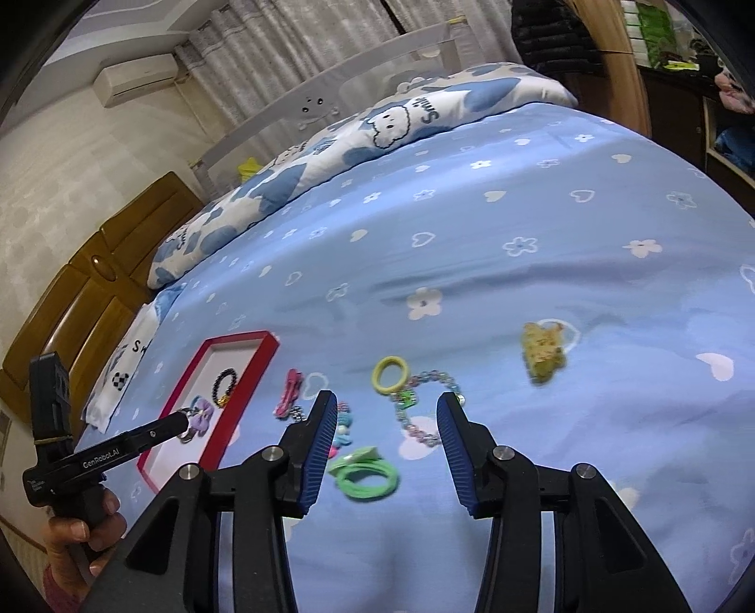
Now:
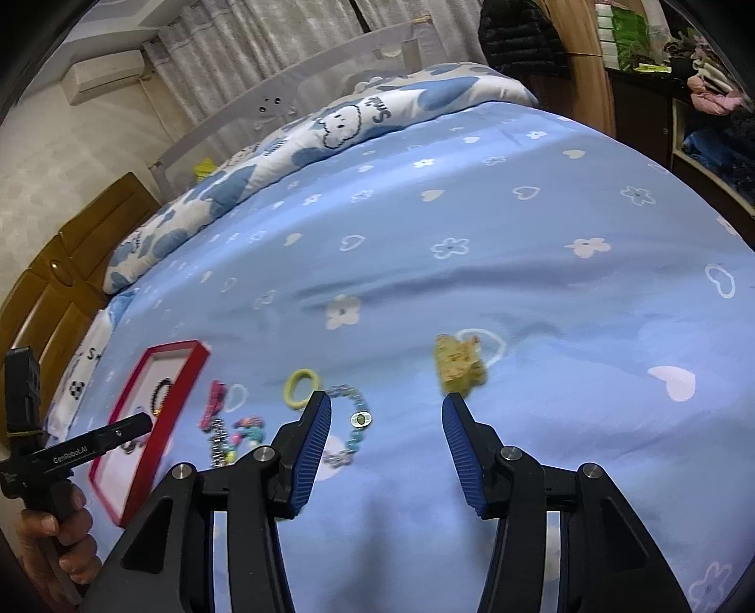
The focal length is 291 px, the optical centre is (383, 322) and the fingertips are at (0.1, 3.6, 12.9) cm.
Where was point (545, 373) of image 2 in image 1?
[614, 357]
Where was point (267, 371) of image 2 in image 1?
[348, 359]
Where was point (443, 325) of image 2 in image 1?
[524, 316]
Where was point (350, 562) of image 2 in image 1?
[431, 545]
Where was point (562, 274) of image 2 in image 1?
[623, 272]
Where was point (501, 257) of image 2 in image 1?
[569, 256]
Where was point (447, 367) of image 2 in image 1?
[537, 350]
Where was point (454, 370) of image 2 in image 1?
[543, 353]
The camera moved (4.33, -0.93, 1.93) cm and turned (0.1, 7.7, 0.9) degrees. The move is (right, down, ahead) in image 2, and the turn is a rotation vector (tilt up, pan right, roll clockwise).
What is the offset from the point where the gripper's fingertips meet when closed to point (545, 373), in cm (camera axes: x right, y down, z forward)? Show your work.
In image 1: (614, 357)
Lens distortion: too large to triangulate
Estimated depth ≈ 16.8 cm
Right of the camera ≈ 10.7 cm
Down from the camera ≈ 3.3 cm
From the fingertips = (right, down, depth) − fingertips = (10.7, 3.3, 16.8) − (0.1, 3.6, 12.9) = (10.6, -0.3, 3.9) cm
Between the fingers? no
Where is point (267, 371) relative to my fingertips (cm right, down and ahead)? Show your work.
In image 1: (348, 359)
Lens distortion: too large to triangulate
Estimated depth ≈ 28.3 cm
Right of the camera ≈ -12.1 cm
Down from the camera ≈ 5.0 cm
From the fingertips = (right, down, depth) − fingertips = (-12.1, 5.0, 28.3) − (0.1, 3.6, 12.9) = (-12.2, 1.4, 15.4) cm
Between the fingers? no
